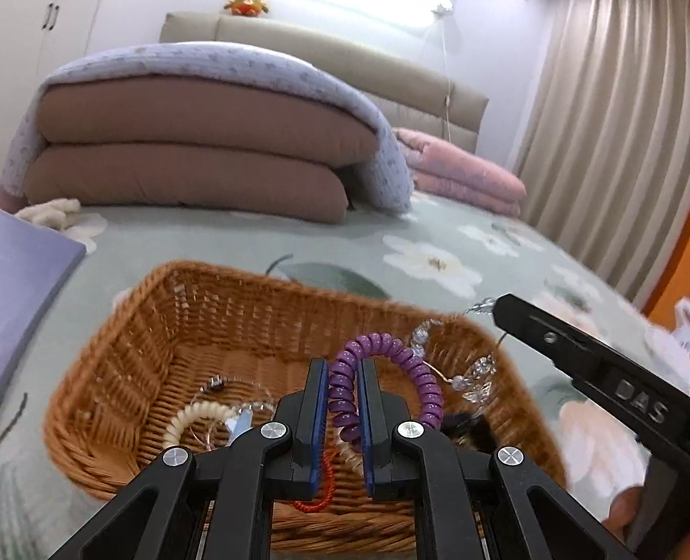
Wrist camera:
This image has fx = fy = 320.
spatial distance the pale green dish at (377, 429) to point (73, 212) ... Not in the image.
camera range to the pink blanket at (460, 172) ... 47.0 inches.
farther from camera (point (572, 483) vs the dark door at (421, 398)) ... Not found.
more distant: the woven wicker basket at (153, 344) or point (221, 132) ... Point (221, 132).
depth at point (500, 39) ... 61.3 inches.
